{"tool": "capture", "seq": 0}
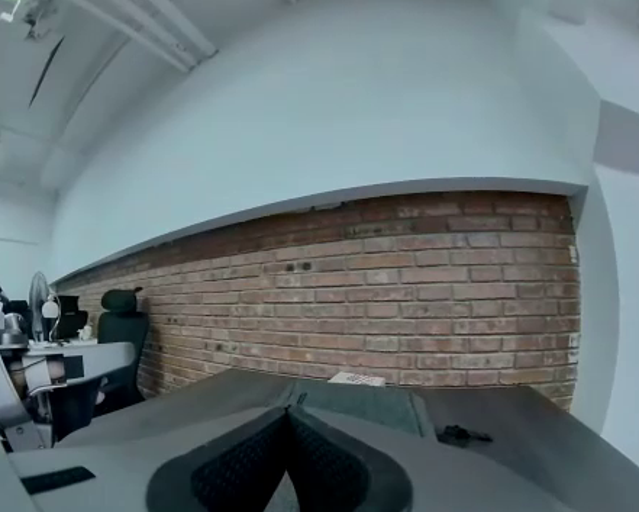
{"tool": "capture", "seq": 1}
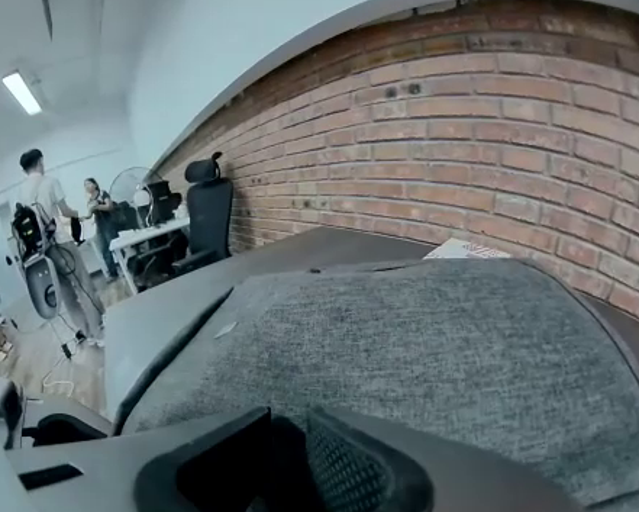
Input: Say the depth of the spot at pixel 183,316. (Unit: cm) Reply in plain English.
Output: I'd estimate 35.1 cm.
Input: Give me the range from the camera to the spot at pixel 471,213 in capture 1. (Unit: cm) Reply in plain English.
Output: Depth: 54.5 cm.
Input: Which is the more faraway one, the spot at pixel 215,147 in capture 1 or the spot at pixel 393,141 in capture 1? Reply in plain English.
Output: That would be the spot at pixel 215,147 in capture 1.
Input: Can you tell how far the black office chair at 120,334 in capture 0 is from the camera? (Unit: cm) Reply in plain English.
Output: It's roughly 93.1 cm from the lens.
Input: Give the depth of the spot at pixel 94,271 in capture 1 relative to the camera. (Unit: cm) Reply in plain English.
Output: Its depth is about 243.0 cm.
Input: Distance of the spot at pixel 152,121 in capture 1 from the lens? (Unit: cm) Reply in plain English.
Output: I'd estimate 174.7 cm.
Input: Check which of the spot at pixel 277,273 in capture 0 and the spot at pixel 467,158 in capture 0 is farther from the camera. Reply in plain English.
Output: Probably the spot at pixel 277,273 in capture 0.
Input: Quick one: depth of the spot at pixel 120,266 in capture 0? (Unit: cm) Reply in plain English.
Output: Somewhere near 131.7 cm.
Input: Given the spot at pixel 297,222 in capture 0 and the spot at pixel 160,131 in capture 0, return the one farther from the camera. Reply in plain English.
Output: The spot at pixel 160,131 in capture 0.
